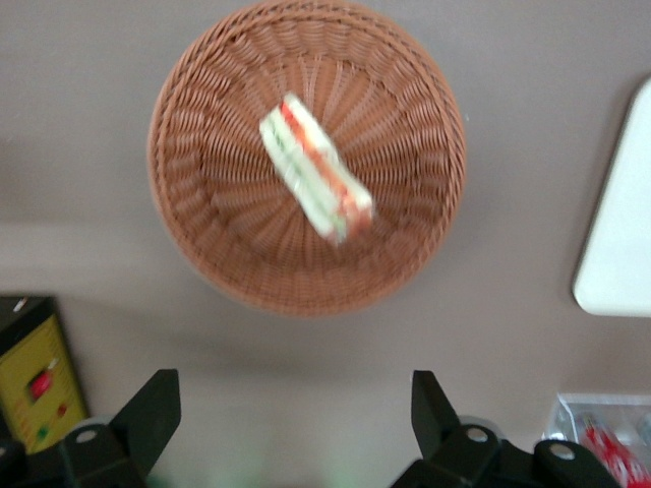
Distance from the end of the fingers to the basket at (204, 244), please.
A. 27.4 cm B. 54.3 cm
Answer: A. 27.4 cm
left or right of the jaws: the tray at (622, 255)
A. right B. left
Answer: A. right
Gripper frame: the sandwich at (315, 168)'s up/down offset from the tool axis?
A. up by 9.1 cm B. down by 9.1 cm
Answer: A. up by 9.1 cm
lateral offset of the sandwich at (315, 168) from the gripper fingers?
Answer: Right by 0.3 cm.
